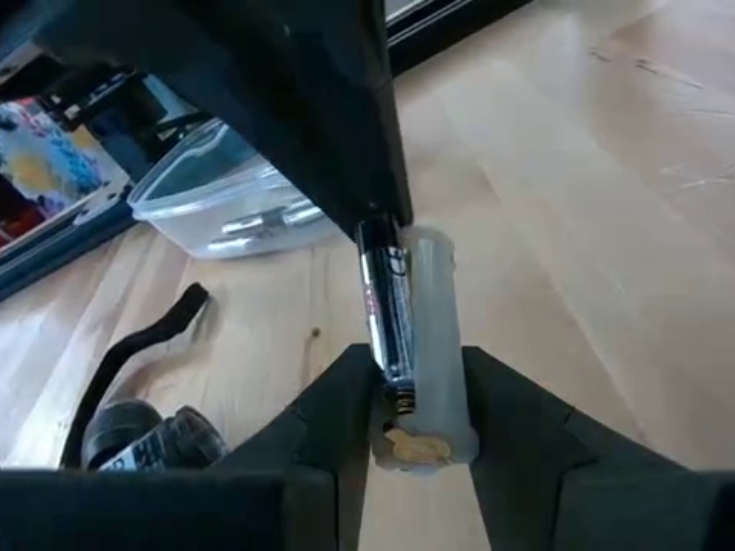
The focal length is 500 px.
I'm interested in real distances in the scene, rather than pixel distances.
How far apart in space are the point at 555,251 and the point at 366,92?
86mm

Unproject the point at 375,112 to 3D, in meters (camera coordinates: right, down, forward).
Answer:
(0.002, -0.037, 0.112)

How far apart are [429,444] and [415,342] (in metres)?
0.019

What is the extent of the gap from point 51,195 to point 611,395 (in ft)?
8.374

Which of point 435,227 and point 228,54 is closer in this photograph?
point 228,54

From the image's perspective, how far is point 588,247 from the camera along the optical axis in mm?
156

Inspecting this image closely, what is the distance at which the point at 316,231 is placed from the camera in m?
0.244

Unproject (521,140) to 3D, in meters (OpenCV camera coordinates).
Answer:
(0.068, -0.060, 0.218)

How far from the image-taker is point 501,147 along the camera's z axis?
0.730 ft

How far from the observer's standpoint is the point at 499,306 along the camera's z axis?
0.513ft

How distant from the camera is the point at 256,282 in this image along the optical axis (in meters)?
0.242

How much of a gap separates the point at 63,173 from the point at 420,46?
2392mm

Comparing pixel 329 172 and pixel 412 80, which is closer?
pixel 329 172

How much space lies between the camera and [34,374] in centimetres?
29.4

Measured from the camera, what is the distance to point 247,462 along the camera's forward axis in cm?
5.8

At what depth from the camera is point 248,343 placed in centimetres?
20.8

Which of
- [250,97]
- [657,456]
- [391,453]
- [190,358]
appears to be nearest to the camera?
[657,456]
